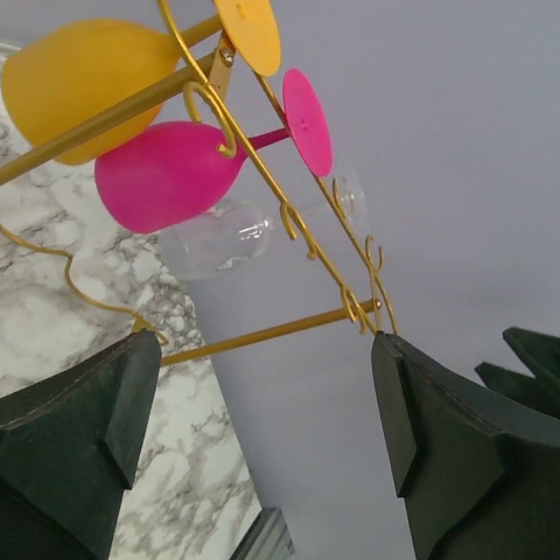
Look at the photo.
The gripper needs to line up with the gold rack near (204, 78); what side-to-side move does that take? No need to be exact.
About 1 inch to the left.
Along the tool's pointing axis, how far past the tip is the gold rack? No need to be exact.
5 inches forward.
